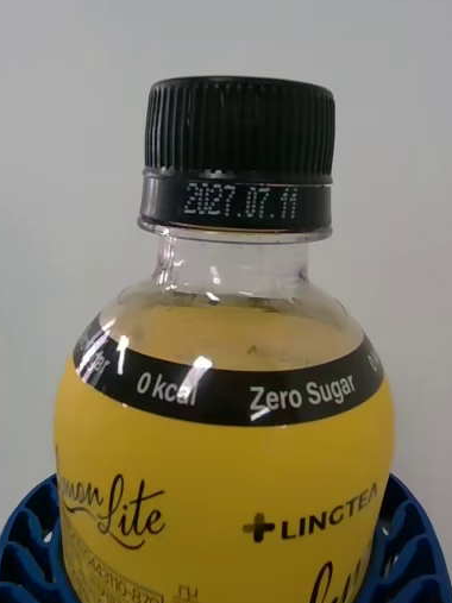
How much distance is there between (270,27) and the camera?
7.26 inches

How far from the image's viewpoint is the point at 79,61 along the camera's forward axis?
26.2cm

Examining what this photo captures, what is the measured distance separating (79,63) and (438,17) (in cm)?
19.5

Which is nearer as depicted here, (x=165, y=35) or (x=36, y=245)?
(x=165, y=35)

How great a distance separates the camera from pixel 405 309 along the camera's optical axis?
0.569 ft

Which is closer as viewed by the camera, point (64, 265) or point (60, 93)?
point (60, 93)

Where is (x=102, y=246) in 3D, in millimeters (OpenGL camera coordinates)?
(-75, 34, -284)

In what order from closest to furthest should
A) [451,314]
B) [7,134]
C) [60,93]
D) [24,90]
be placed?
[451,314], [60,93], [24,90], [7,134]

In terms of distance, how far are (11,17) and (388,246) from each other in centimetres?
28.9

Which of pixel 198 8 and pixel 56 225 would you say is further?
pixel 56 225

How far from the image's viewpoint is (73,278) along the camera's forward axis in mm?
312

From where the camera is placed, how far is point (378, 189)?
170mm

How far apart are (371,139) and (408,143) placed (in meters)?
0.013

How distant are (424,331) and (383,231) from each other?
3.9 centimetres

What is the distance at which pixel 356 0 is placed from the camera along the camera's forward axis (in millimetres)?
163

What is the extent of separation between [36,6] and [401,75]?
235 millimetres

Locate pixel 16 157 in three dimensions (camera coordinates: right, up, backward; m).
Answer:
(-0.151, 0.104, -0.330)

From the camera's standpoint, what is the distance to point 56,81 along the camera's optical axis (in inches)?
11.00

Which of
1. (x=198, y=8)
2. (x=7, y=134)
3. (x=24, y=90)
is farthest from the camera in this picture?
(x=7, y=134)

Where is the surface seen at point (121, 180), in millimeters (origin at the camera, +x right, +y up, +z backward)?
(-58, 68, -260)

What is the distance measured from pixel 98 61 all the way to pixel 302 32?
12.8 cm

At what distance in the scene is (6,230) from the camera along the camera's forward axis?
1.189 ft

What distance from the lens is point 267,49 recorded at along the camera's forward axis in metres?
0.188
